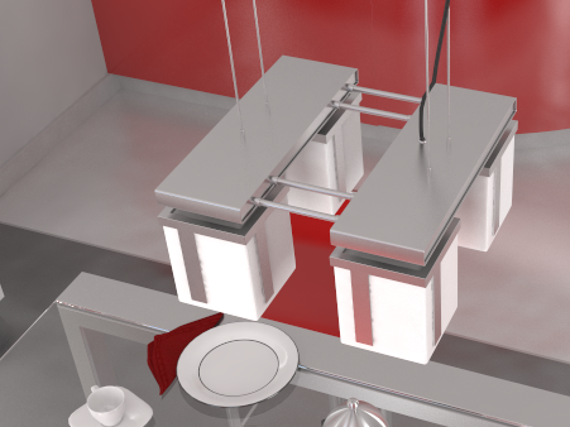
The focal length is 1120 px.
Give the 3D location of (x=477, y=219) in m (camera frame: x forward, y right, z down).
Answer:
(1.28, 0.22, 0.01)

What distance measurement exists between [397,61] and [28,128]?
1.41 meters

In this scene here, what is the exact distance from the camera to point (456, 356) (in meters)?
3.37

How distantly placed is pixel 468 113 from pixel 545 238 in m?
2.62

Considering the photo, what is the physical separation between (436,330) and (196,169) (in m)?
0.31

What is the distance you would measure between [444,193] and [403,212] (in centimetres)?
5

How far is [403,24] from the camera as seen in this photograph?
3.97 metres

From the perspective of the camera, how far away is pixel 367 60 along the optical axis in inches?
162

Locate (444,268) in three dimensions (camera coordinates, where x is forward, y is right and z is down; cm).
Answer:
(115, 16, 6)

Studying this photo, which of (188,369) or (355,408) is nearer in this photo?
(355,408)

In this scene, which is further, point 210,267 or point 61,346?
point 61,346

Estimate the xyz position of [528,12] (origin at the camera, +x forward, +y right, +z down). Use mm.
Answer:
(3840, 840, -697)

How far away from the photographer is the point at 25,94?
4326mm

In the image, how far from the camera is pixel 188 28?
4.42 metres

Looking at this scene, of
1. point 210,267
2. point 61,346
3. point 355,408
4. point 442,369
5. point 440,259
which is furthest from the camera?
point 61,346

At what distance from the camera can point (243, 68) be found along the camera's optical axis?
442cm

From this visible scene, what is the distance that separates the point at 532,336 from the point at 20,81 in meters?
2.11

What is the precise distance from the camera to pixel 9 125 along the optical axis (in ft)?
14.0

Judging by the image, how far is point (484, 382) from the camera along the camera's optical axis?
1.92 meters

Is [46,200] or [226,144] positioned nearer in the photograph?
[226,144]

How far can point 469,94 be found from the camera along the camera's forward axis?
1292 millimetres

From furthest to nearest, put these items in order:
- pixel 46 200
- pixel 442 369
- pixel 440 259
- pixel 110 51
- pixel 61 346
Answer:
pixel 110 51 > pixel 46 200 > pixel 61 346 > pixel 442 369 > pixel 440 259

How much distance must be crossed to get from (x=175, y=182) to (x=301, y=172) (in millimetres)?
211
